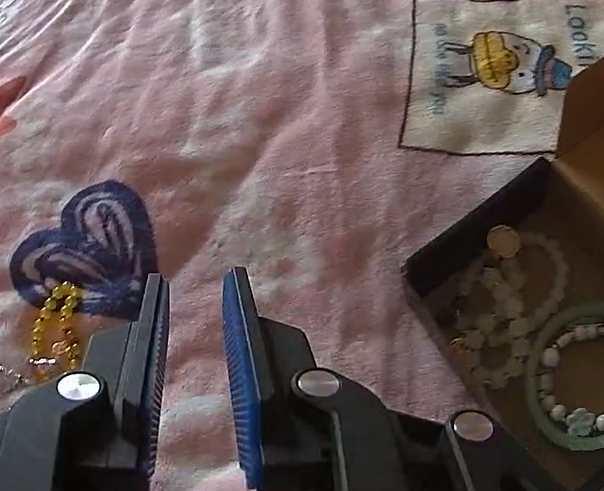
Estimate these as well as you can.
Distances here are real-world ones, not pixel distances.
The distance of the spot at (x=195, y=180) from the spot at (x=71, y=314) is about 4.9 inches.
The distance between the lens and the spot at (x=80, y=41) is 19.7 inches.
From the spot at (x=198, y=282) to the spot at (x=201, y=207) it is 2.2 inches.
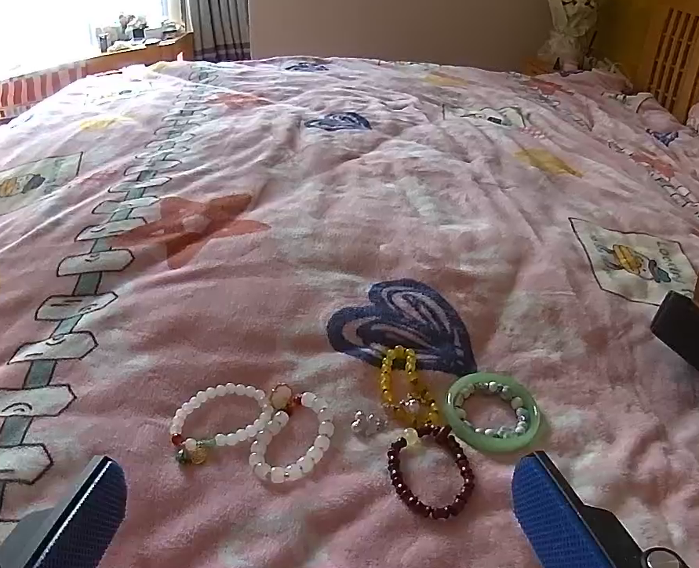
The distance of the spot at (x=407, y=248) from the spot at (x=81, y=58) is about 78.9 inches.
The distance between the lens and the spot at (x=390, y=152) is 28.9 inches.
From the spot at (x=642, y=327) to the spot at (x=318, y=106) it is 29.2 inches.
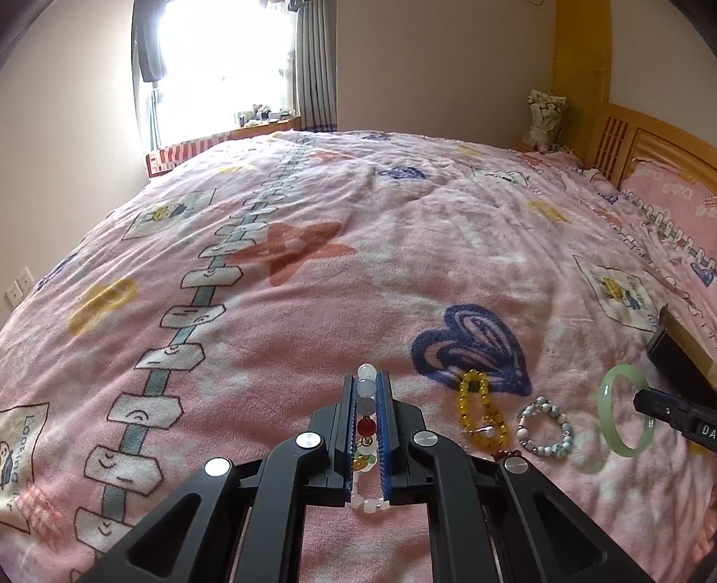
The distance of the spot at (x=135, y=163) from the spot at (x=153, y=404) is about 77.8 inches.
The distance between the lens and the spot at (x=177, y=117) is 78.8 inches.
From the spot at (x=261, y=102) to the spot at (x=177, y=117) it is 33.7 inches.
